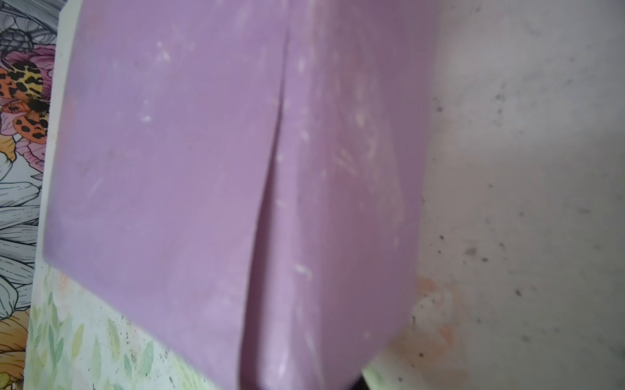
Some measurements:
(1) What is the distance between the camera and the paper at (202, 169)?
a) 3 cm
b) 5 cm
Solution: b
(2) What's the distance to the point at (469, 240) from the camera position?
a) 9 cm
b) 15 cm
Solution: a
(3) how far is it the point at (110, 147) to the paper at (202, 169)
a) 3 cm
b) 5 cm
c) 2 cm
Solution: b
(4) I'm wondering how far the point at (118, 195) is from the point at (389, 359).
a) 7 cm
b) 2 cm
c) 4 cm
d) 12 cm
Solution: d
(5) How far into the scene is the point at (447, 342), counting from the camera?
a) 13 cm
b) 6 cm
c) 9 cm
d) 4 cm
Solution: c
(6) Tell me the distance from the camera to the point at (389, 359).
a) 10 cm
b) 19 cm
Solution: a
